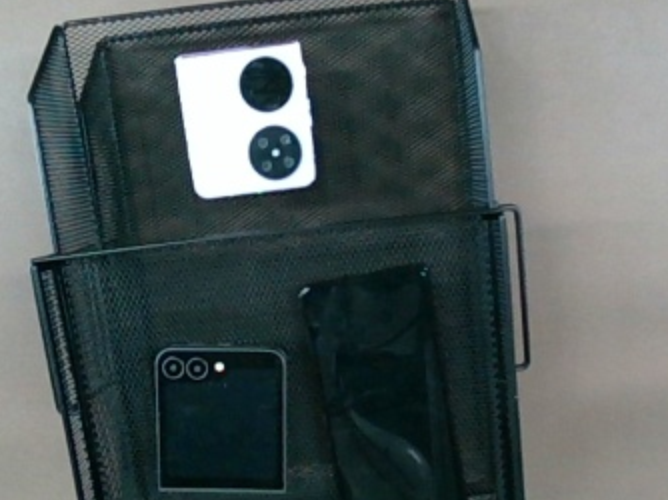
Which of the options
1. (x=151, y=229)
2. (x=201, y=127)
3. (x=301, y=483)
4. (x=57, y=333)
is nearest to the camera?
(x=57, y=333)

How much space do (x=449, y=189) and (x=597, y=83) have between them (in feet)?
0.403

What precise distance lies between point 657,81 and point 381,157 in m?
0.195

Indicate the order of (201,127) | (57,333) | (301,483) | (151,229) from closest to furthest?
(57,333) → (201,127) → (301,483) → (151,229)

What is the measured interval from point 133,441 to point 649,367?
0.366 metres

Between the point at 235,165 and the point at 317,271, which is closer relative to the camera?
the point at 317,271

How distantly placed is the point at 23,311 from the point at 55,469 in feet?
0.404

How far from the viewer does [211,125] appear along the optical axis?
46.3cm

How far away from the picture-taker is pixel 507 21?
530mm

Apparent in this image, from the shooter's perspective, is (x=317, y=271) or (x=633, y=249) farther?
(x=633, y=249)

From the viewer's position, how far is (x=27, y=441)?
0.578 meters

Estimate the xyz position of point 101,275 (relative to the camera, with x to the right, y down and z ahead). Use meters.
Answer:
(-0.137, 0.015, 0.456)

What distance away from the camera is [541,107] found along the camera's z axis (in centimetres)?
53.5

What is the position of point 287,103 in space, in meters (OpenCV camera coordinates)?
(-0.027, -0.085, 0.458)

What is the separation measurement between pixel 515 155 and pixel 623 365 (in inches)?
6.72

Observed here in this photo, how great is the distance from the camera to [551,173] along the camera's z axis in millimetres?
540

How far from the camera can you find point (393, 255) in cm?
42.0

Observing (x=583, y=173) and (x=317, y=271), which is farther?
(x=583, y=173)

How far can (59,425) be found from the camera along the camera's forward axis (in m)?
0.575

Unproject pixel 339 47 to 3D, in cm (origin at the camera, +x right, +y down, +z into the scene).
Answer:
(0.4, -13.8, 53.6)

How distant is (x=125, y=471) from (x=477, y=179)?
286 mm

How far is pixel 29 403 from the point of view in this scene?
1.885 ft

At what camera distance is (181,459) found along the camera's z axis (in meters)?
0.426
